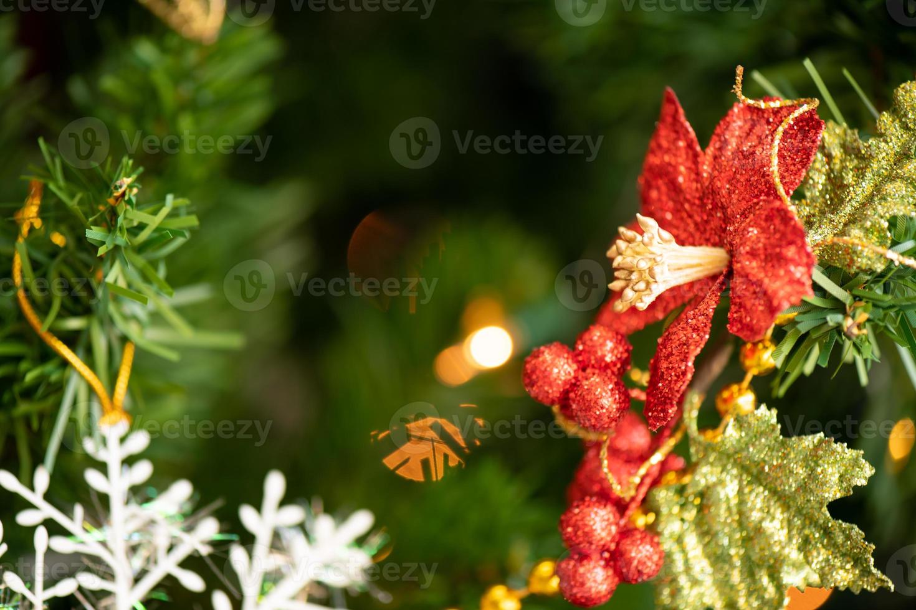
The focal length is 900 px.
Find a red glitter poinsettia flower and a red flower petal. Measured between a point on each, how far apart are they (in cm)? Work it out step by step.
Red glitter poinsettia flower: pixel (713, 235), depth ≈ 22.1 cm
Red flower petal: pixel (680, 356), depth ≈ 20.2 cm
Gap across the image ≈ 3.1 cm
Depth gap = 22.1 − 20.2 = 1.9 cm
Distance = √(gap across the image² + depth gap²) = √(3.1² + 1.9²) = 3.6 cm
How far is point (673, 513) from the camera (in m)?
0.226
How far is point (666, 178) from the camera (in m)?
0.232
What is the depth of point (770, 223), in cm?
19.4
